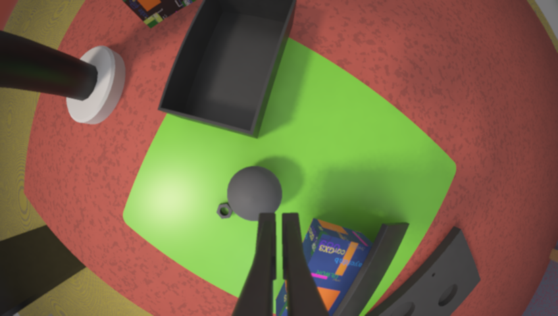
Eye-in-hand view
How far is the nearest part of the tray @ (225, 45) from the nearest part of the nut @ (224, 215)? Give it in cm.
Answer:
6.1
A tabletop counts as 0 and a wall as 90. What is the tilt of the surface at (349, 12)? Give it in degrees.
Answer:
0
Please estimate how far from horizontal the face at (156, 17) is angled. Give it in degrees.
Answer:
90
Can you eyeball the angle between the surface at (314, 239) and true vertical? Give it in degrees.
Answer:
0
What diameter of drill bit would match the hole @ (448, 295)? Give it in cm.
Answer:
3.8
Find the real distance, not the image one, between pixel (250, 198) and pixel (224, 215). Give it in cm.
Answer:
5.2
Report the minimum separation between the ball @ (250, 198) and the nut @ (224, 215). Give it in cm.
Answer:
1.0
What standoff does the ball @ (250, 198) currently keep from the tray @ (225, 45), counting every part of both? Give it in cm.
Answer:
2.2
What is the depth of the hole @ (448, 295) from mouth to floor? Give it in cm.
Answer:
1.0
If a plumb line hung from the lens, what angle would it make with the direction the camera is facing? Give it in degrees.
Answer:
2
